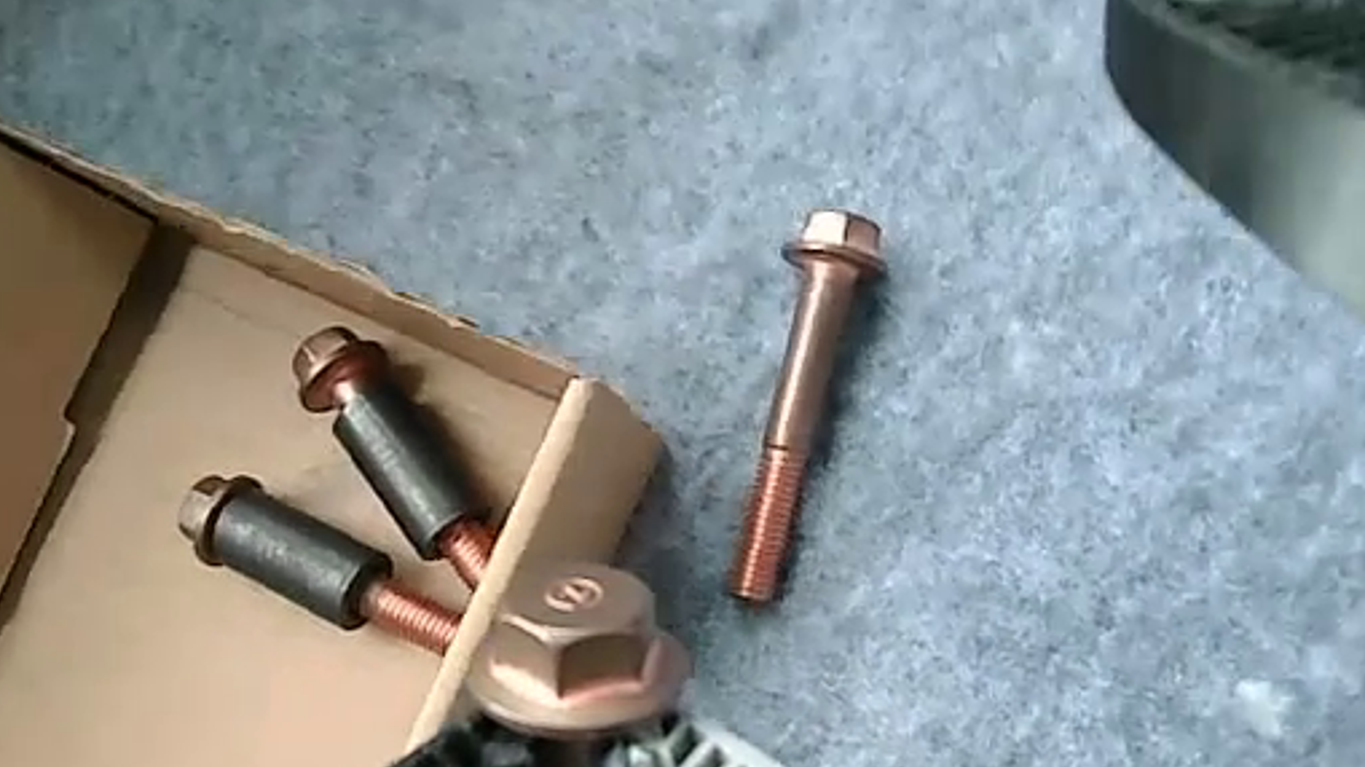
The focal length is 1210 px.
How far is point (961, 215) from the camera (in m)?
0.23
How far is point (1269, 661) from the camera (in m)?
0.21
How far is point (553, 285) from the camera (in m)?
0.26
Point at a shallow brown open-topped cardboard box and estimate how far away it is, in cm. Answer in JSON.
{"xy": [38, 730], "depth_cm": 27.7}
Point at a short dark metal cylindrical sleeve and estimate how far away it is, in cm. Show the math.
Position in the image: (398, 449)
Edges: (376, 489), (444, 441)
Size in the image = √((444 - 376)² + (489 - 441)²) = 83 px
Actual size ≈ 1.7 cm
Depth = focal length · actual size / size in the image = 1210 · 1.7 / 83 = 24.8 cm
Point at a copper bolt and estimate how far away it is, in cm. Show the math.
Position in the image: (838, 248)
Edges: (737, 549), (849, 213)
Size in the image = √((849 - 737)² + (549 - 213)²) = 354 px
Actual size ≈ 6.6 cm
Depth = focal length · actual size / size in the image = 1210 · 6.6 / 354 = 22.6 cm
